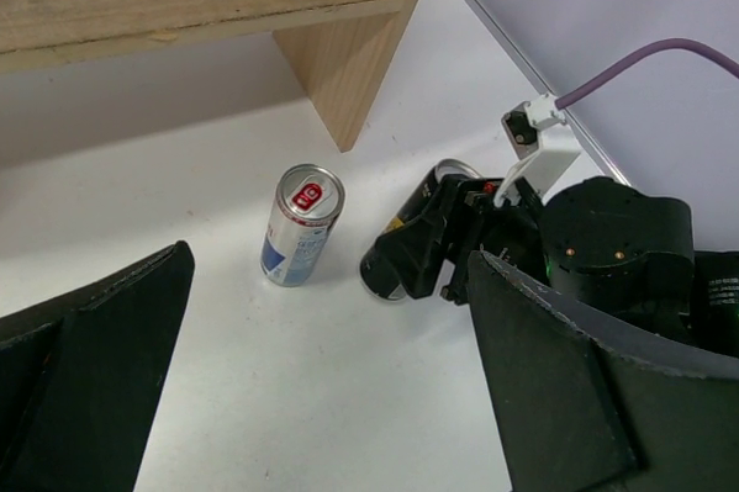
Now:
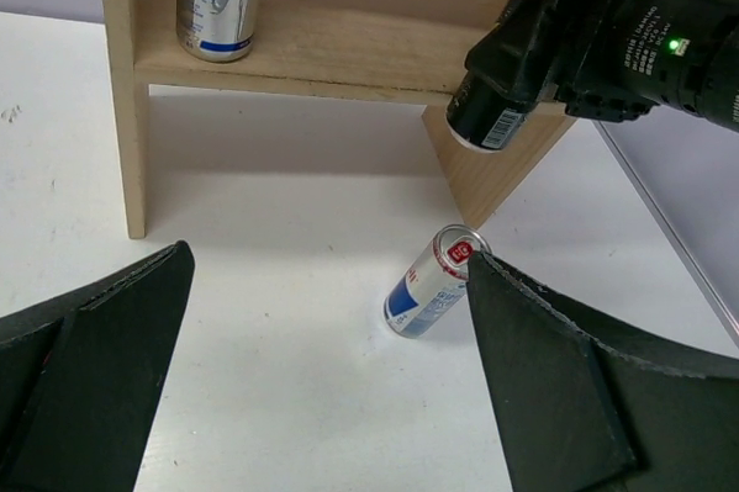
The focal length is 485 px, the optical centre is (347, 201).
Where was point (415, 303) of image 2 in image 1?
[282, 257]
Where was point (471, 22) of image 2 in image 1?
out of view
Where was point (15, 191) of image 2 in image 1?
out of view
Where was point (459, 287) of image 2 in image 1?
[316, 234]
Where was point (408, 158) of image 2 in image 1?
[264, 86]
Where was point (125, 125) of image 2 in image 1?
out of view
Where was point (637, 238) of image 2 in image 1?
hidden
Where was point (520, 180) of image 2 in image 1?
[376, 90]
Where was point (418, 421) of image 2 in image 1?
[317, 368]
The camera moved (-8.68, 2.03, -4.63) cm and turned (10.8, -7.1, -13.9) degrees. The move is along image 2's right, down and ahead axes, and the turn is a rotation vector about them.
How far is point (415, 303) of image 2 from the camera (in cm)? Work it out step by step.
Match in image 1: (282, 257)
Lens distortion: small
With the camera's turn undone = (282, 257) rotated by (-10.8, 7.1, 13.9) degrees = (318, 340)
Parallax in x = 318 − 415 = -97 px
Pixels from centre = 318 − 347 = -29 px
Depth = (focal length × move right − pixels from centre × move ahead) ÷ parallax = (485 × (-8.68) − (-29) × (-4.63)) ÷ (-97) = (-4209.8 − 134.27) ÷ (-97) = -4344.07 ÷ (-97) = 44.8 cm
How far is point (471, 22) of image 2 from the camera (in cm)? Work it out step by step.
Match in image 1: out of view, so can't triangulate
Depth ≈ 47.3 cm
